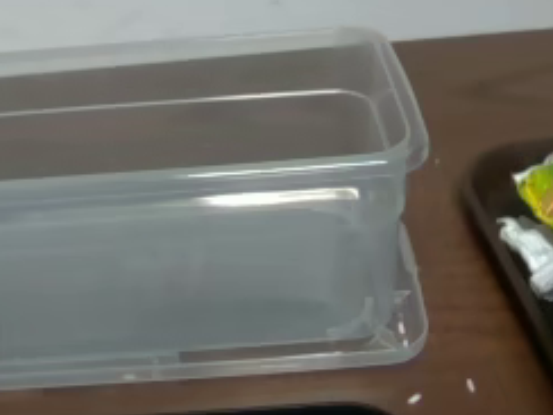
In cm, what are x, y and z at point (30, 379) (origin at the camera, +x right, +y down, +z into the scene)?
(-10.7, 7.5, 32.3)

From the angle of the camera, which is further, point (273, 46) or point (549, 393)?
point (273, 46)

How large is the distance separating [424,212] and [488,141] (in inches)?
3.56

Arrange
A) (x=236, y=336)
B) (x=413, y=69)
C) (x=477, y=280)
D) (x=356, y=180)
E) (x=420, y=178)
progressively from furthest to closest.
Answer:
1. (x=413, y=69)
2. (x=420, y=178)
3. (x=477, y=280)
4. (x=236, y=336)
5. (x=356, y=180)

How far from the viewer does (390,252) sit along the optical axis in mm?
304

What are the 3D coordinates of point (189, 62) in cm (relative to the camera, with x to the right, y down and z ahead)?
(-4.4, -7.4, 36.8)

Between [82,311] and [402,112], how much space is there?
157mm

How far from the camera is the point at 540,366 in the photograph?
318 millimetres

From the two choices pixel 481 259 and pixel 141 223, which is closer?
pixel 141 223

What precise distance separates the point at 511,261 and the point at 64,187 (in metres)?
0.206

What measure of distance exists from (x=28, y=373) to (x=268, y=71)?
0.594 feet

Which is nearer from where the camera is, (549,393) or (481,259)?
(549,393)

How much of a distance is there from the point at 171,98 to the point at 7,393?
0.526 feet

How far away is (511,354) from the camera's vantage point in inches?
12.73

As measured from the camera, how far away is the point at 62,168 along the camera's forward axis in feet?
1.301

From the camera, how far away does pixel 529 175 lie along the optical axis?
38.2cm

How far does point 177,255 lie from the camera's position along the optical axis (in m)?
0.295

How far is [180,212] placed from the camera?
280mm

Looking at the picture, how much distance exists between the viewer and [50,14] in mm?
579

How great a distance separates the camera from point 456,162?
45.4 centimetres

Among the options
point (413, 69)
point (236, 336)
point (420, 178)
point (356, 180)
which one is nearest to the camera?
point (356, 180)

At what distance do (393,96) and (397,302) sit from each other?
10.1 cm

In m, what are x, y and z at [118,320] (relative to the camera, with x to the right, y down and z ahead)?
(-0.068, 0.048, 0.319)
